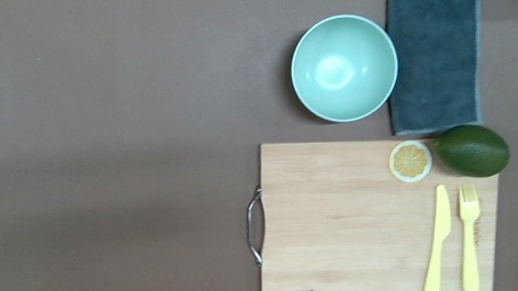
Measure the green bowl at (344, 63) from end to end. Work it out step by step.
True size ≈ 13.5 cm
Opposite edges: (344, 15), (344, 121)
Apparent size = 121 − 15 = 106 px
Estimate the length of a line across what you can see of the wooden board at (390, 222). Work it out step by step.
True size ≈ 32.5 cm
Opposite edges: (265, 222), (495, 222)
Apparent size = 495 − 265 = 230 px
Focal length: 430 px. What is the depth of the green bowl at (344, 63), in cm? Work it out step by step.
Depth = focal length × true size ÷ apparent size = 430 × 13.5 ÷ 106 = 54.8 cm
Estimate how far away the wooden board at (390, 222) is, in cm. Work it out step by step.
Depth = focal length × true size ÷ apparent size = 430 × 32.5 ÷ 230 = 60.8 cm
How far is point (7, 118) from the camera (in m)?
0.605
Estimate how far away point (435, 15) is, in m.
0.568
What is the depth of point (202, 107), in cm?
59.4
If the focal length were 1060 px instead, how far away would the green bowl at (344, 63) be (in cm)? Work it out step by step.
Depth = focal length × true size ÷ apparent size = 1060 × 13.5 ÷ 106 = 135.0 cm
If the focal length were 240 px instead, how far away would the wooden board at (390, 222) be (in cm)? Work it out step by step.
Depth = focal length × true size ÷ apparent size = 240 × 32.5 ÷ 230 = 33.9 cm
